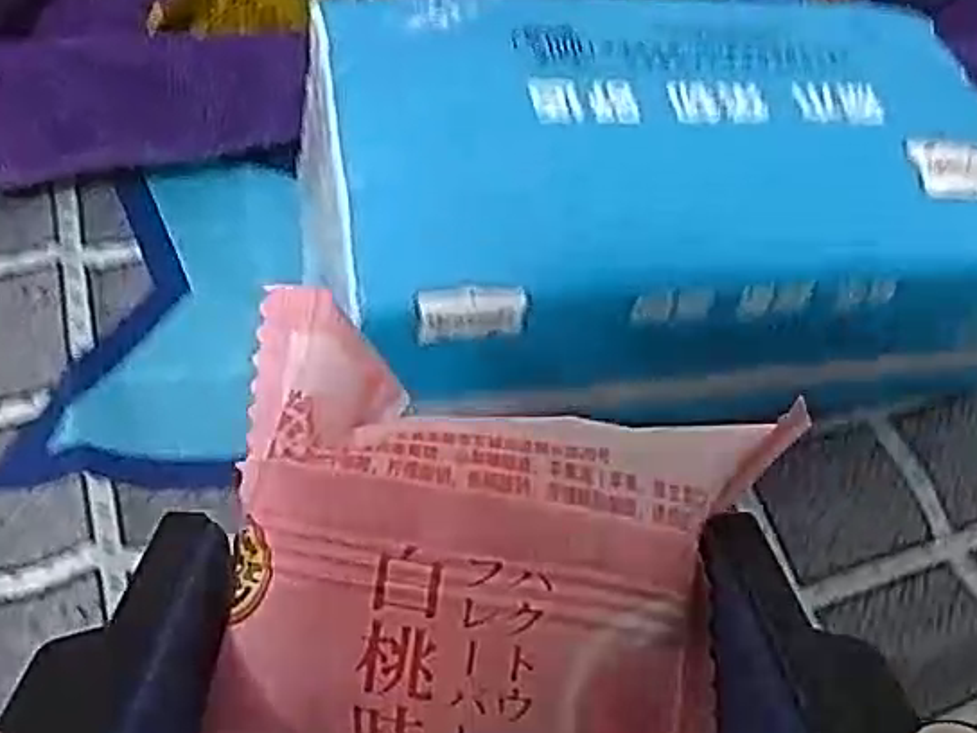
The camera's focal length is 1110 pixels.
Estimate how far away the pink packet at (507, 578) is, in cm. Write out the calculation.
True span: about 4.5 cm
Edges: (243, 515), (707, 627)
Span in pixels = sqrt((707 - 243)^2 + (627 - 515)^2) = 477 px
Depth = focal length * true span / span in pixels = 1110 * 4.5 / 477 = 10.5 cm
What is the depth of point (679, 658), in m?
0.10
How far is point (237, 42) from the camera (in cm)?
24.7
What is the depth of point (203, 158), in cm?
27.1
